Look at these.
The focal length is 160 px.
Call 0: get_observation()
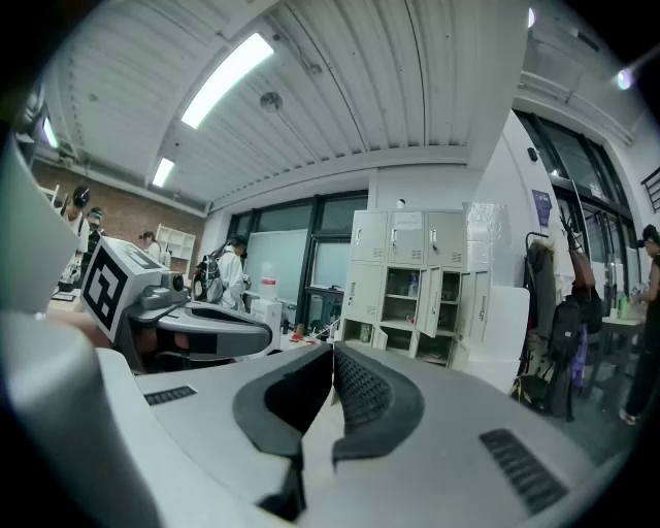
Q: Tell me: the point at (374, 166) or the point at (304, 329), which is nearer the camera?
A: the point at (374, 166)
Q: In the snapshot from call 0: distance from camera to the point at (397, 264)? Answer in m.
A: 1.14 meters
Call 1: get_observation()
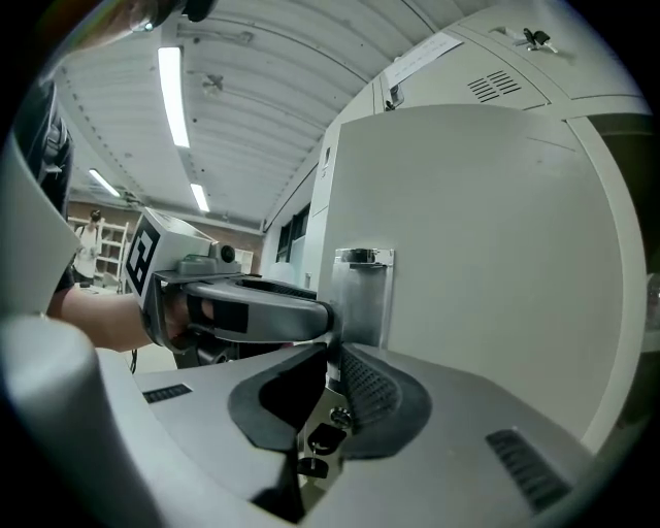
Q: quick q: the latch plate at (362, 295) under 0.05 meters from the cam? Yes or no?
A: no
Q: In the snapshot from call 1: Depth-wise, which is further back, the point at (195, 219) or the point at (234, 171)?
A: the point at (195, 219)
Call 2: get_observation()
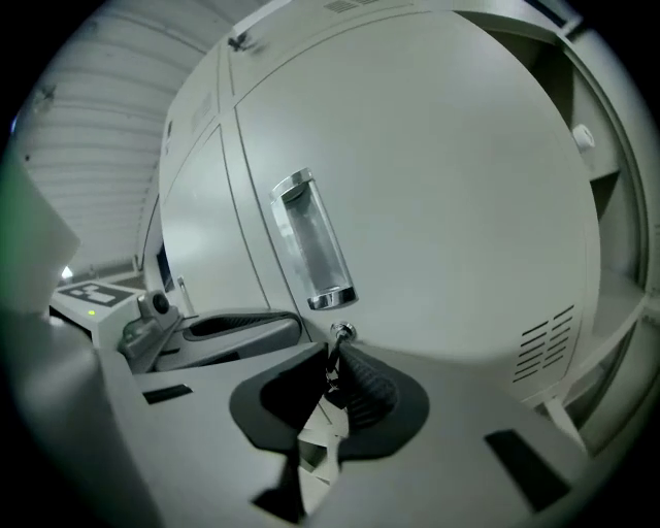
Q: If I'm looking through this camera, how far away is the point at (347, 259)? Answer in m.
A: 0.11 meters
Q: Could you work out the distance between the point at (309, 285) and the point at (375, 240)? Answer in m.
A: 0.06 meters
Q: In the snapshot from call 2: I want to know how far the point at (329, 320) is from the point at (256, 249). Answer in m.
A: 0.09 meters
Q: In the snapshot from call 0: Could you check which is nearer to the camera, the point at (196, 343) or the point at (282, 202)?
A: the point at (196, 343)
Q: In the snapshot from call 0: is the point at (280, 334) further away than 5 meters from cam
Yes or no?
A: no
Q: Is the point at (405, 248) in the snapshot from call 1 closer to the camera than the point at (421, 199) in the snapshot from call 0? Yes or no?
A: yes
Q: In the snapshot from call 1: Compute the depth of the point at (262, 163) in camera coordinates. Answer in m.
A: 2.12 meters
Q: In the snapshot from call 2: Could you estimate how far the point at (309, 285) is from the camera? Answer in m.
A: 0.12 meters
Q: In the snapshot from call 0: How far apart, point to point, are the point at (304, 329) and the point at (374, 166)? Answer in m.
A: 2.53 meters
